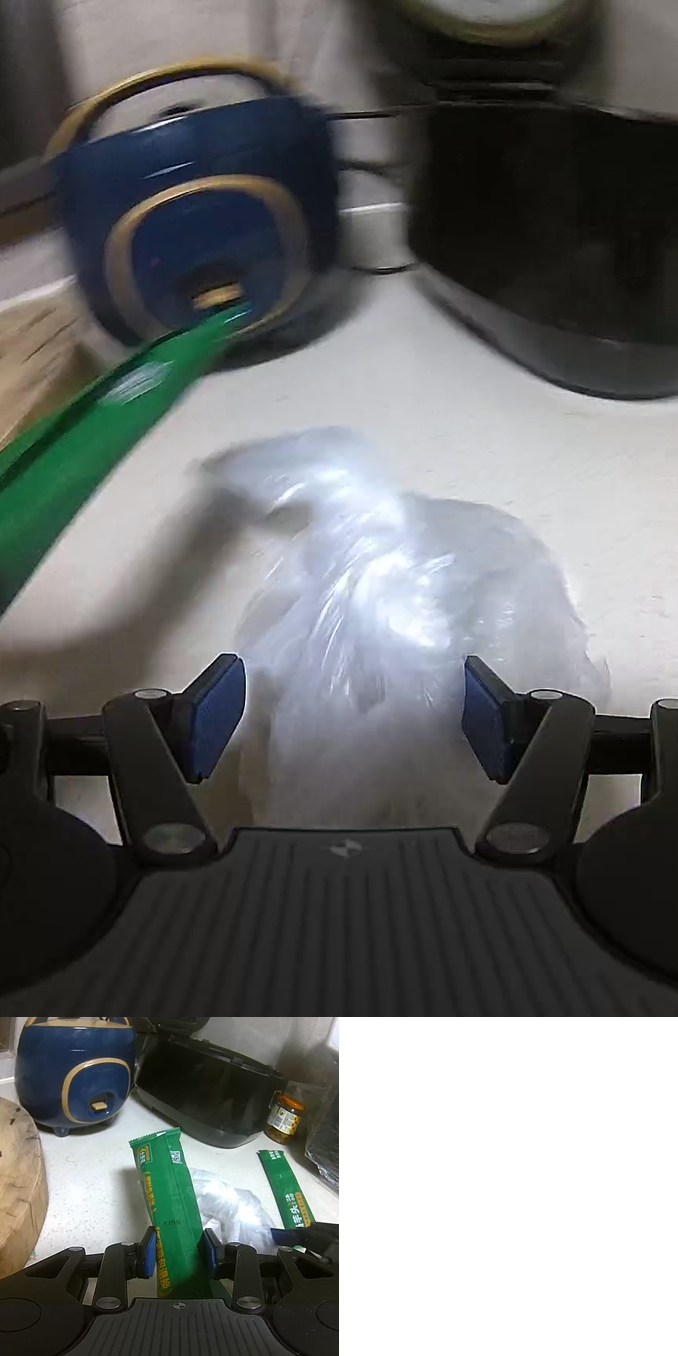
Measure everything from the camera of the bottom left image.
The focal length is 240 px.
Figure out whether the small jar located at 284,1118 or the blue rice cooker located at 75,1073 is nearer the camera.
the blue rice cooker
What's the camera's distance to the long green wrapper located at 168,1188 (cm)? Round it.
approximately 17cm
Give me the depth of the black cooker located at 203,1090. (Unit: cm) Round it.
approximately 39cm
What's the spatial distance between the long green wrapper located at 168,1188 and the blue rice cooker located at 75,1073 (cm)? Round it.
approximately 22cm
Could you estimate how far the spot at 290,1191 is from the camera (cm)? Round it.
approximately 35cm
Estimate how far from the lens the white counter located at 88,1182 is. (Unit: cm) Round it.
approximately 30cm
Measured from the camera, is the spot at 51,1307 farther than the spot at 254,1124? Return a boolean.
false
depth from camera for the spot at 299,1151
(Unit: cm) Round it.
approximately 54cm
